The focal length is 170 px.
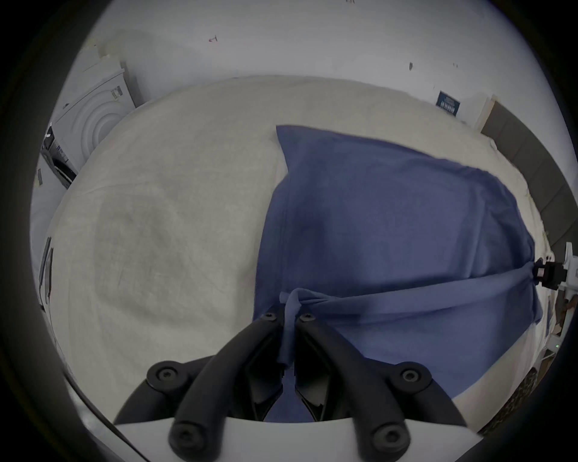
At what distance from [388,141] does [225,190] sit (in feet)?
0.84

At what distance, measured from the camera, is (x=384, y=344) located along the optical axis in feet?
0.33

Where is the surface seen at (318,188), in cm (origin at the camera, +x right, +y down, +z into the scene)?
(2.8, -4.2, 16.3)

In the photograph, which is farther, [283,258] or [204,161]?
[204,161]

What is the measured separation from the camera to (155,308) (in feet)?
0.36

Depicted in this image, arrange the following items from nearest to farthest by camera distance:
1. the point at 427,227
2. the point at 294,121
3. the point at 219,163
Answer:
1. the point at 427,227
2. the point at 219,163
3. the point at 294,121

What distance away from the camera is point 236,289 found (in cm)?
12.3

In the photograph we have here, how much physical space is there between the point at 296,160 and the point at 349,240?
0.11 m

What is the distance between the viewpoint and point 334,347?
6.1cm

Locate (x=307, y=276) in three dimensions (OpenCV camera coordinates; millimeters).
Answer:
(13, 34, 125)

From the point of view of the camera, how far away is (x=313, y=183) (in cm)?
16.6

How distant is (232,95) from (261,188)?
39.4 centimetres

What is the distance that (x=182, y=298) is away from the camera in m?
0.12

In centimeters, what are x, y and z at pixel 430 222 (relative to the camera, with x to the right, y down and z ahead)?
(15.9, -1.0, 14.9)

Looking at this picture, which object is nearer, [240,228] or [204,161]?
[240,228]

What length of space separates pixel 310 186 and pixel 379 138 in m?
0.18

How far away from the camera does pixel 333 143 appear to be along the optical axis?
0.657ft

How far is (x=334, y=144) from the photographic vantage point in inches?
7.88

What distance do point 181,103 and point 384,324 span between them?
27.88 inches

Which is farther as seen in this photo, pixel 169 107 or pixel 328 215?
pixel 169 107

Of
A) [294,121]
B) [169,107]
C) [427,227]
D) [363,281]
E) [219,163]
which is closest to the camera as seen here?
[363,281]

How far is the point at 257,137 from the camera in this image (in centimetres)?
21.8

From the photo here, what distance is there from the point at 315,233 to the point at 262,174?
92 millimetres
